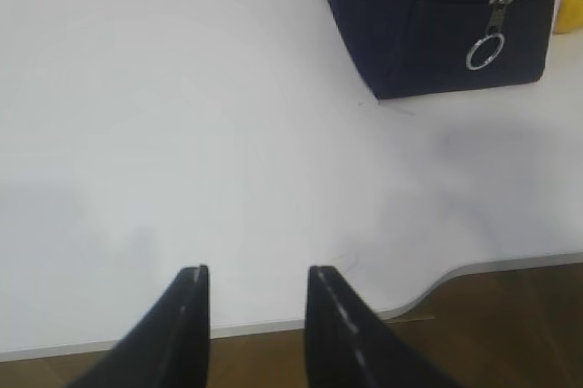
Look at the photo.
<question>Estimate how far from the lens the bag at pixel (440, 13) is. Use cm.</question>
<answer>Approximately 28.8 cm.</answer>
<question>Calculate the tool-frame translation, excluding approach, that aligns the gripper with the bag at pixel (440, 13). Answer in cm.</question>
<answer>Right: 10.3 cm, then up: 5.3 cm.</answer>
